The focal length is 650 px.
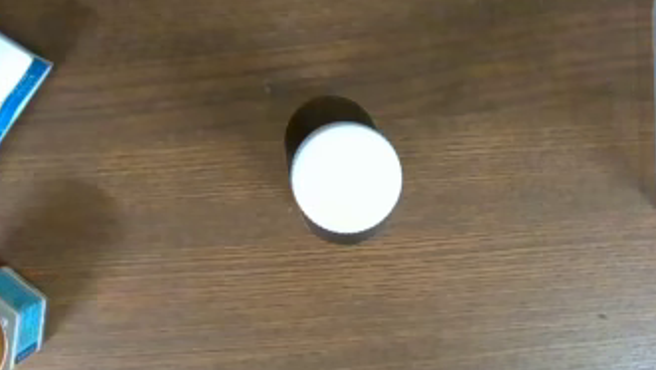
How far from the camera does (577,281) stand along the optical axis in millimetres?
288

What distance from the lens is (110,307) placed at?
0.28m

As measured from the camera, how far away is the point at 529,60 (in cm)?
28.4

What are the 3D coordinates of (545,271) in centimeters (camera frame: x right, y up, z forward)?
(9.9, -3.9, 28.8)

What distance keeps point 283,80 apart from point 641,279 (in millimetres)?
185

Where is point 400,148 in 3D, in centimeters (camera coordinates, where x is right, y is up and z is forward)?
(3.2, 1.6, 28.5)

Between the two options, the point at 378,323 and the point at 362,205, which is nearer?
the point at 362,205

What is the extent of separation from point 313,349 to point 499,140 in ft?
0.41

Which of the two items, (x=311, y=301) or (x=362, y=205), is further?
(x=311, y=301)

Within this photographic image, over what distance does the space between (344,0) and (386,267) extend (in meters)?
0.12

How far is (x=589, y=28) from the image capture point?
0.931ft

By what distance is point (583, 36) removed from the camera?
0.28 m

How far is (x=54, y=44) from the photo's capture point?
0.28m

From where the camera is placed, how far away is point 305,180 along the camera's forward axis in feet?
0.57

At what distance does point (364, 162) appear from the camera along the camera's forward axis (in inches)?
6.77

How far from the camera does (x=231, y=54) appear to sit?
0.28 m

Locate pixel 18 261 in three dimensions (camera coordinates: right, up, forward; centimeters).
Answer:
(-13.3, -3.3, 28.4)

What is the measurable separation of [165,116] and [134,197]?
3.8 centimetres

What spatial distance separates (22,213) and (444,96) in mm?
190

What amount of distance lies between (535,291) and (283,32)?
0.528 ft

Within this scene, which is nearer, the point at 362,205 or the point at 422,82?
the point at 362,205
